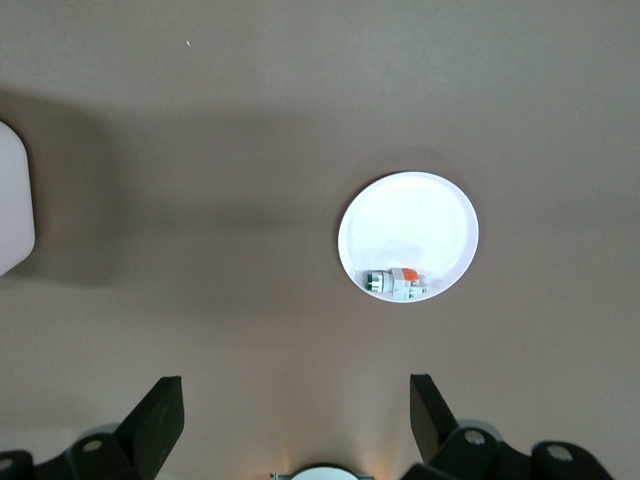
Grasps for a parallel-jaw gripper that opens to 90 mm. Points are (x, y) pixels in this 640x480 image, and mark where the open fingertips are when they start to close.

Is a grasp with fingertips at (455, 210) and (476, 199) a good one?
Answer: Yes

